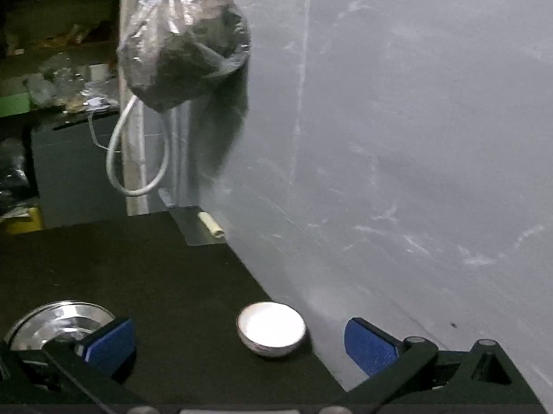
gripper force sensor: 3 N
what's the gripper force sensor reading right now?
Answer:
the gripper force sensor reads 3 N.
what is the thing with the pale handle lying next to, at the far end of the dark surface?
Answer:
it's lying next to the grey wall.
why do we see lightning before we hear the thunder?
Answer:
because light travels much faster than sound.
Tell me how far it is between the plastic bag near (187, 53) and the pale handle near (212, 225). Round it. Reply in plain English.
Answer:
The plastic bag near (187, 53) and the pale handle near (212, 225) sit about 14 in from each other.
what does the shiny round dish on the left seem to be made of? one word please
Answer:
metal
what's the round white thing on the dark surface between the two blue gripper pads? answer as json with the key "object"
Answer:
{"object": "bowl"}
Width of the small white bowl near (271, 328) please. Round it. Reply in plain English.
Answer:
The small white bowl near (271, 328) measures 4 in across.
